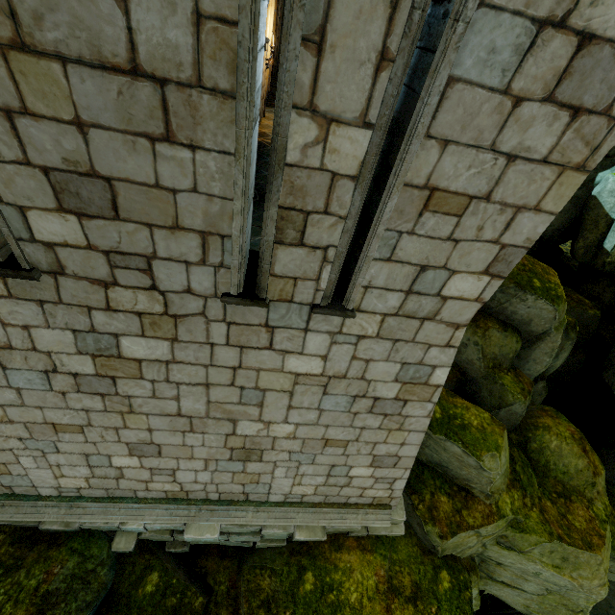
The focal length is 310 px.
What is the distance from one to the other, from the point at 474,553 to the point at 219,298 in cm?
845

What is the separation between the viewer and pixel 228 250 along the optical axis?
286 cm

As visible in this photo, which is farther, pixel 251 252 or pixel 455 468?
pixel 455 468

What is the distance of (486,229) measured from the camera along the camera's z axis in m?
2.77

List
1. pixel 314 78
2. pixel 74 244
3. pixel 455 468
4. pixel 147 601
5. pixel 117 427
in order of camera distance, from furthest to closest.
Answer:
pixel 455 468 > pixel 147 601 > pixel 117 427 > pixel 74 244 > pixel 314 78

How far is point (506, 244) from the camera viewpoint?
2.88m

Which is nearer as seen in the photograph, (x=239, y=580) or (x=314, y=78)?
(x=314, y=78)

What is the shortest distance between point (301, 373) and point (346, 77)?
308 centimetres

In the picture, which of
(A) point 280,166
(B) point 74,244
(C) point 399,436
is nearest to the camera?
(A) point 280,166

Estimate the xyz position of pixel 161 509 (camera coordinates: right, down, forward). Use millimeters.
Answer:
(-2615, 3633, 5523)

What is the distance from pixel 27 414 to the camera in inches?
163

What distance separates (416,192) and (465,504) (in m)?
7.30

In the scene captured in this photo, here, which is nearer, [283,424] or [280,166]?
[280,166]

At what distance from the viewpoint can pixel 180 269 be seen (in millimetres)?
3006

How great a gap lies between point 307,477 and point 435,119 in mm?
5513

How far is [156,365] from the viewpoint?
3775 millimetres

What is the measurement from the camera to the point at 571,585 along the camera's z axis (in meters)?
6.90

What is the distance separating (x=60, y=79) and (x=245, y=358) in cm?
288

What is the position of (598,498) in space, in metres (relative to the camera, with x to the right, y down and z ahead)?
(7.26, 4.76, 7.68)

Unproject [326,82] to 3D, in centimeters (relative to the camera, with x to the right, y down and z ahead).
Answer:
(12, -146, 199)

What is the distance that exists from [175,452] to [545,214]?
5.57m

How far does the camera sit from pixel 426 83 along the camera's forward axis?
204 centimetres

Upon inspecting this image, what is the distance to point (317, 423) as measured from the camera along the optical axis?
4.59 metres
